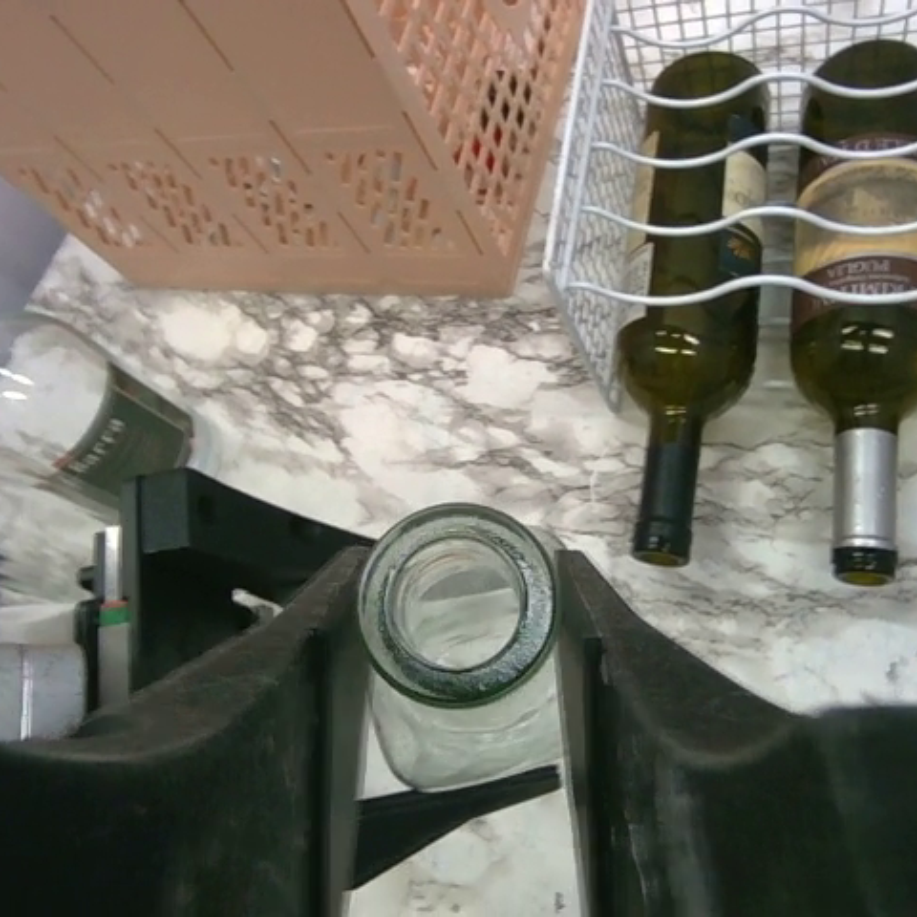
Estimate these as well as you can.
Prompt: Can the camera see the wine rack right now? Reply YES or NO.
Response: YES.

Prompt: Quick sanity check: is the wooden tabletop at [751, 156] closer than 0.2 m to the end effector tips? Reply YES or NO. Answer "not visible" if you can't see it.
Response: not visible

